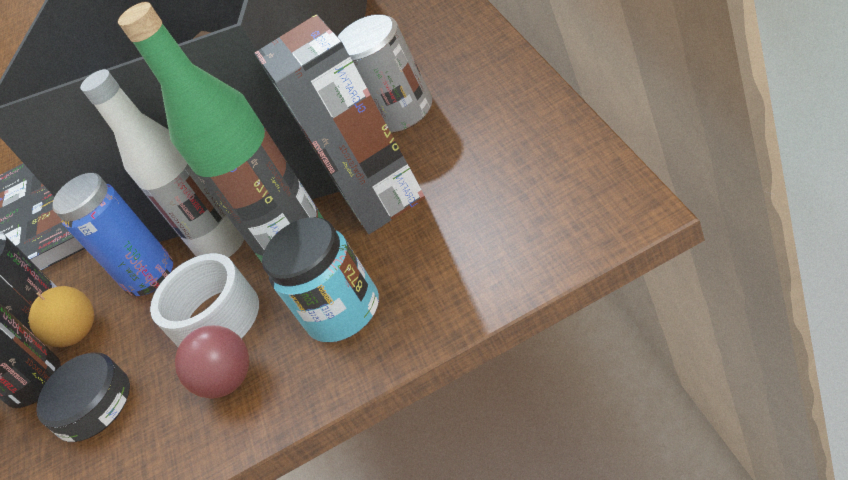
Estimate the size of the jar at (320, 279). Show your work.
True size ≈ 11.2 cm
Edge pixels: (285, 227), (355, 332)
Size in the image = √((355 - 285)² + (332 - 227)²) = 126 px
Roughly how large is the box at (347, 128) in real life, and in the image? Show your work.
True size ≈ 20.8 cm
Edge pixels: (288, 32), (400, 213)
Size in the image = √((400 - 288)² + (213 - 32)²) = 213 px
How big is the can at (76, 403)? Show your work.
True size ≈ 8.2 cm
Edge pixels: (51, 429), (116, 364)
Size in the image = √((116 - 51)² + (429 - 364)²) = 92 px
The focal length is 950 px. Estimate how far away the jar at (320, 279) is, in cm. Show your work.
Distance from the camera = focal length · true size / size in the image = 950 · 11.2 / 126 = 84.4 cm
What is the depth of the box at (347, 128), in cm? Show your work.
Distance from the camera = focal length · true size / size in the image = 950 · 20.8 / 213 = 92.8 cm
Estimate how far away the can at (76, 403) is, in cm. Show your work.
Distance from the camera = focal length · true size / size in the image = 950 · 8.2 / 92 = 84.7 cm
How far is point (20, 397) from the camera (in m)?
0.952
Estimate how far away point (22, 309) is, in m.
1.021
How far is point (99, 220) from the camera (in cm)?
94.4
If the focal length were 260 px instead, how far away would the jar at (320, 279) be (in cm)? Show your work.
Distance from the camera = focal length · true size / size in the image = 260 · 11.2 / 126 = 23.1 cm
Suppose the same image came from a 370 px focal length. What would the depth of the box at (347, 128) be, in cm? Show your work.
Distance from the camera = focal length · true size / size in the image = 370 · 20.8 / 213 = 36.1 cm
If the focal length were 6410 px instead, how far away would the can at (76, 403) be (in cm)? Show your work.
Distance from the camera = focal length · true size / size in the image = 6410 · 8.2 / 92 = 571.3 cm
